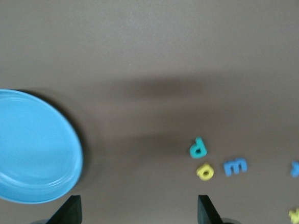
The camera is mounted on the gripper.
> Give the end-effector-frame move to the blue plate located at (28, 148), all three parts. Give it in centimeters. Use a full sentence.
The hand-frame displacement from the fingertips to the blue plate located at (28, 148) is 19.3 cm left, 1.0 cm up and 15.9 cm forward.
